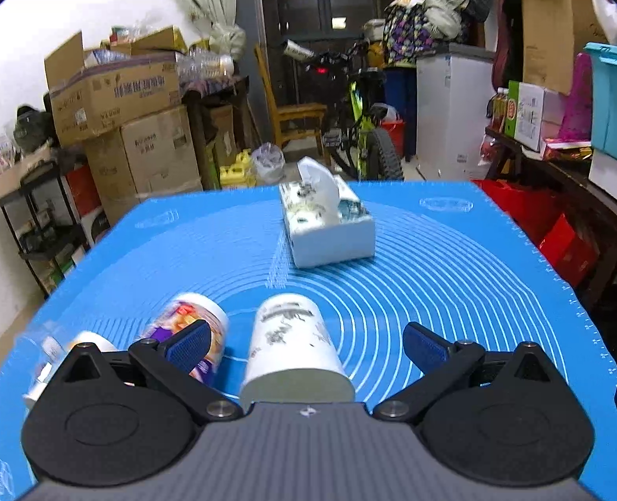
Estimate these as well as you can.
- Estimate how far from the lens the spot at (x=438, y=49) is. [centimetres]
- 108.2 cm
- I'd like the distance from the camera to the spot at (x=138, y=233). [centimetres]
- 43.5 cm
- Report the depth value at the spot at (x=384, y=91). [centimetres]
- 202.3 cm
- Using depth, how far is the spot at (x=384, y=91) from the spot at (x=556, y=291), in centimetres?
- 223.6 cm
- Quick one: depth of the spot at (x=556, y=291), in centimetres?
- 23.6 cm
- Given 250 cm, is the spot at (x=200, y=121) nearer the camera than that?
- Yes
